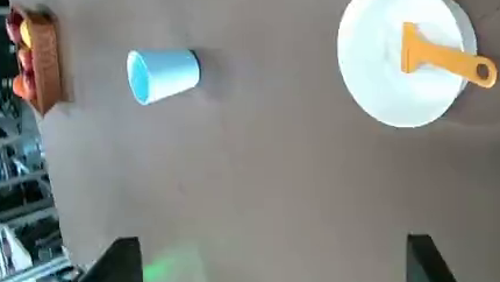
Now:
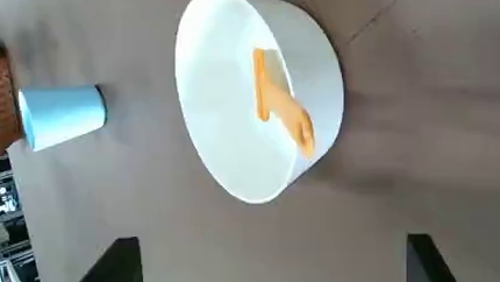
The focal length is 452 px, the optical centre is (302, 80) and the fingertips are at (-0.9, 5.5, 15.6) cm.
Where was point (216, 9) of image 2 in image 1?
out of view
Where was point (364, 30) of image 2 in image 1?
[497, 13]
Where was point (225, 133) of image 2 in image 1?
[370, 82]
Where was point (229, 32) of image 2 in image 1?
[380, 9]
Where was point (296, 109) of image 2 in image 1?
[473, 59]
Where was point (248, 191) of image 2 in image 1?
[398, 119]
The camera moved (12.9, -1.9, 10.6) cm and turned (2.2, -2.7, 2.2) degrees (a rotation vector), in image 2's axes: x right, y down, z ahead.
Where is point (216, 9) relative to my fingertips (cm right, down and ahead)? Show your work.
In image 1: out of view, so can't triangulate
Depth by eye: about 26.5 cm
Right of the camera = (x - centre x) * depth / focal length = (216 - 302) * 26.5 / 452 = -5.0 cm
Down from the camera = (y - centre y) * depth / focal length = (9 - 80) * 26.5 / 452 = -4.2 cm
From the fingertips = (right, down, depth) - fingertips = (-5.0, -4.2, 26.5) - (-0.9, 5.5, 15.6) = (-4.1, -9.7, 10.9) cm
Between the fingers? no
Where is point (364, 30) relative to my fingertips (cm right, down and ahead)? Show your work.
In image 1: (497, 13)
Lens distortion: small
Corrected for the turn = (497, 13) rotated by (-2.2, 2.7, -2.2) degrees = (519, 21)
Parallax in x = 519 - 364 = 155 px
Pixels from centre = 519 - 302 = 217 px
Depth = (focal length * move right - pixels from centre * move ahead) / parallax = (452 * 12.9 - 217 * 10.6) / 155 = (5830.8 - 2300.2) / 155 = 3530.6 / 155 = 22.8 cm
Right of the camera = (x - centre x) * depth / focal length = (364 - 302) * 22.8 / 452 = 3.1 cm
Down from the camera = (y - centre y) * depth / focal length = (30 - 80) * 22.8 / 452 = -2.5 cm
From the fingertips = (right, down, depth) - fingertips = (3.1, -2.5, 22.8) - (-0.9, 5.5, 15.6) = (4.0, -8.0, 7.2) cm
Between the fingers? no
